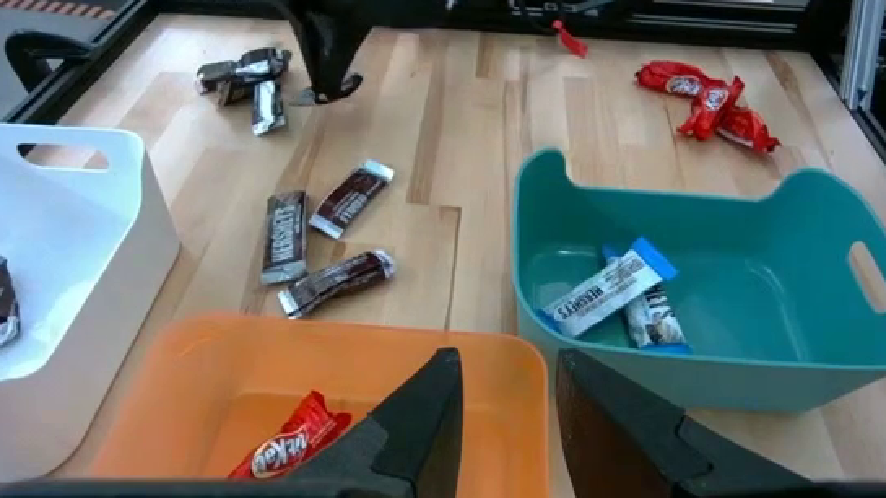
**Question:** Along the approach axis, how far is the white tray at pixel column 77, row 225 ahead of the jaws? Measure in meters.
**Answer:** Still 0.259 meters.

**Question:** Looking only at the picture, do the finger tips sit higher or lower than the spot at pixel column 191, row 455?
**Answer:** In the picture, the finger tips appear higher than the spot at pixel column 191, row 455.

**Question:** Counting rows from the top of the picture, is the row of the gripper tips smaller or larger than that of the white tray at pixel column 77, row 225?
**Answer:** The row number is larger for the gripper tips.

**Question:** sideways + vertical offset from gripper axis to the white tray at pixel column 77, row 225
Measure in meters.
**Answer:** The gripper should go 0.282 meters left and 0.035 meters down.

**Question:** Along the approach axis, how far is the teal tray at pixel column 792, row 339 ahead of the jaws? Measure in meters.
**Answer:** Still 0.201 meters.

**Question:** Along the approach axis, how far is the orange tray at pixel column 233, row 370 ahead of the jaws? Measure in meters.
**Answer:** Still 0.154 meters.

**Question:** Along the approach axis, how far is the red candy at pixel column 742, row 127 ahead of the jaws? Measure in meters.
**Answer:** Still 0.374 meters.

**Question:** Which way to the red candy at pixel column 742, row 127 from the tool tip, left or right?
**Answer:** I'm going with right.

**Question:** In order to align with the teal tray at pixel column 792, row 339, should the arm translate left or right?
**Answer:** right

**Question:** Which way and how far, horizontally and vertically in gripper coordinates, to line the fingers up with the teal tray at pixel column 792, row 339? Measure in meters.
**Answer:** To line the gripper up with the teal tray at pixel column 792, row 339 in its own frame, it should move 0.196 meters right and 0.093 meters down.

